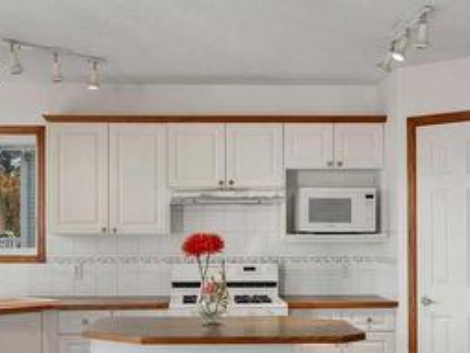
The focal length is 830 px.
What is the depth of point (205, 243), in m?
3.608
